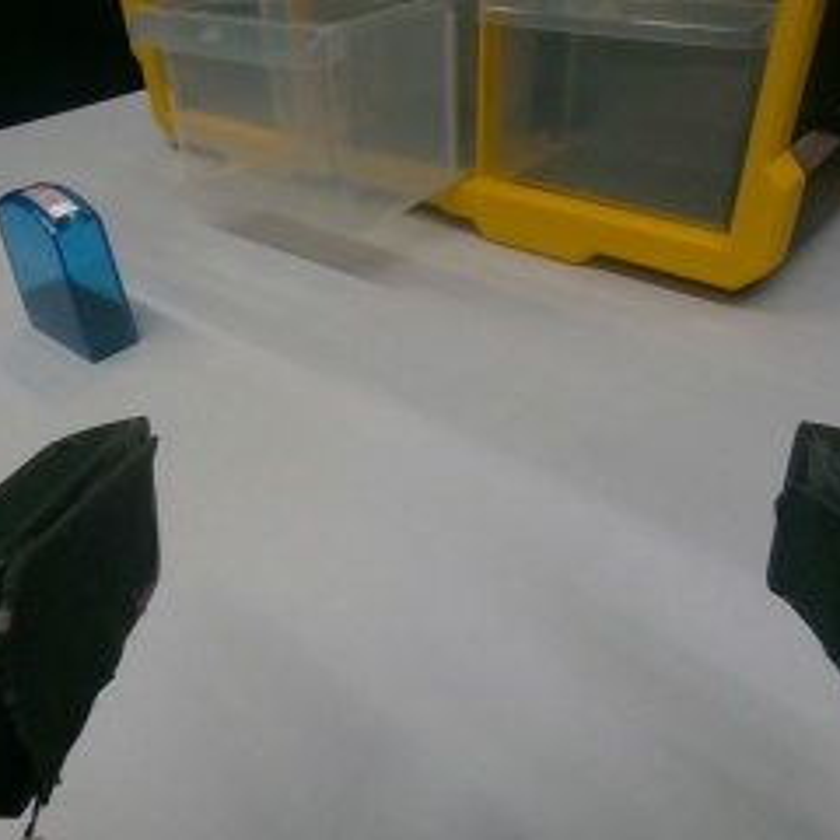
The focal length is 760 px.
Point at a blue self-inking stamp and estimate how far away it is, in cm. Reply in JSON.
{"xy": [71, 288], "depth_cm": 27.1}
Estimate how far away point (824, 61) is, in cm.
25.8
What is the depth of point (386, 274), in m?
0.34
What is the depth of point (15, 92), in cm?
56.6
